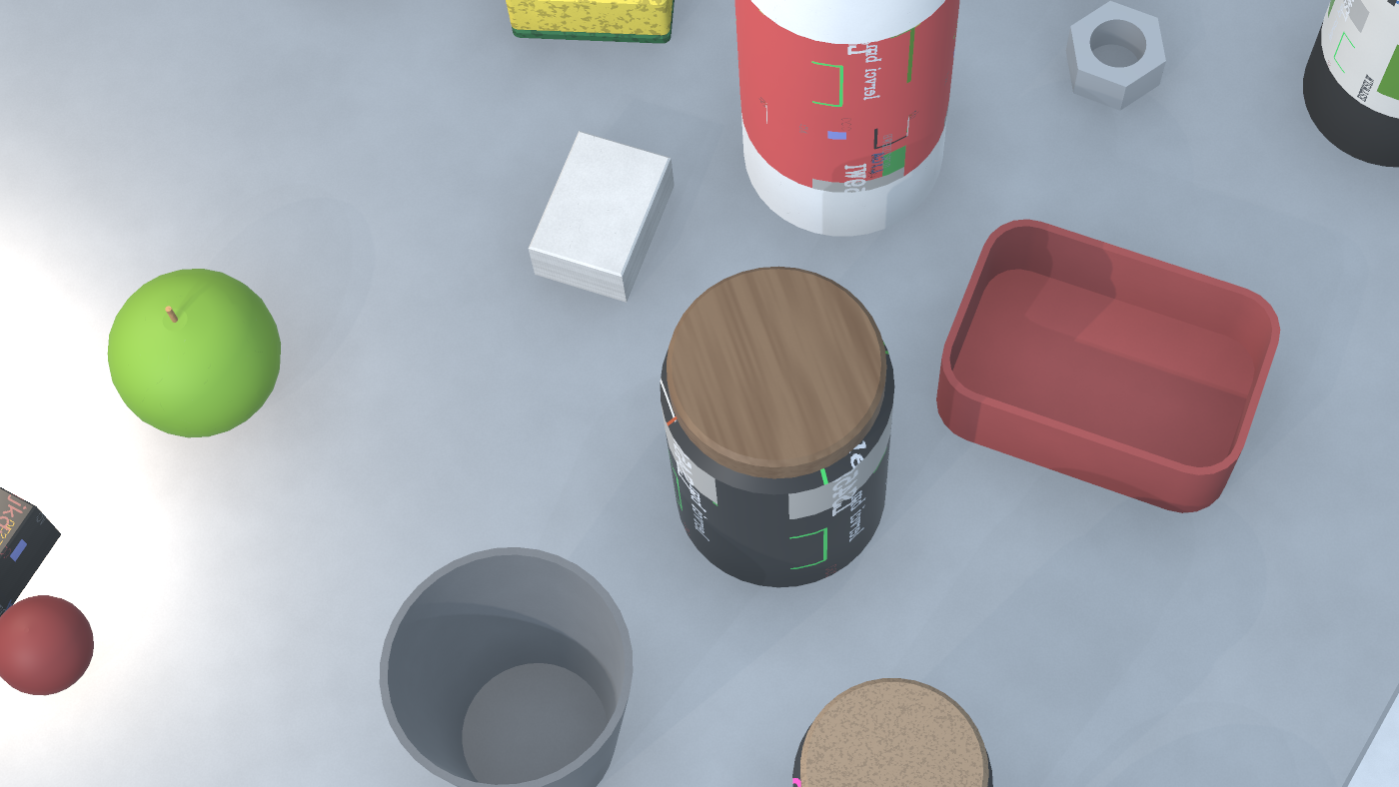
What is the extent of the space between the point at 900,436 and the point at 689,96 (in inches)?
7.43

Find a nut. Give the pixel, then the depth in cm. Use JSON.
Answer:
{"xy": [1124, 34], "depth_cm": 100.3}

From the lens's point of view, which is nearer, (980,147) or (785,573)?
(785,573)

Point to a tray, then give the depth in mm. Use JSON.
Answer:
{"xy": [1106, 365], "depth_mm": 948}

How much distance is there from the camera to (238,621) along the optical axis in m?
0.923

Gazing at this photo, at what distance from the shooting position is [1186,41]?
1012 millimetres

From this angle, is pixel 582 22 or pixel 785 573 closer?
pixel 785 573

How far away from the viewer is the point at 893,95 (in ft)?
2.883

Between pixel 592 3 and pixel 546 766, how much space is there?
0.337m

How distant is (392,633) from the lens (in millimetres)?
818

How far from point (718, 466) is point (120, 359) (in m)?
0.262

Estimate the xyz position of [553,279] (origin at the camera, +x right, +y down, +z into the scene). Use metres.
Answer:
(-0.063, -0.049, 0.977)

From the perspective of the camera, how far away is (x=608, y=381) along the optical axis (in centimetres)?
95.9

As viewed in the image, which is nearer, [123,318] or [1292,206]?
[123,318]

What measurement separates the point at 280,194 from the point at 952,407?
1.032 ft

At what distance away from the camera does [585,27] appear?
1015mm

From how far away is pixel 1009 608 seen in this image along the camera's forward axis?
0.911 metres

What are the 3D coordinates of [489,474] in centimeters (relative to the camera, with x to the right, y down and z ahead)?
(-8.8, 3.4, 94.4)

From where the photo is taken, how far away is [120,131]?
3.342ft
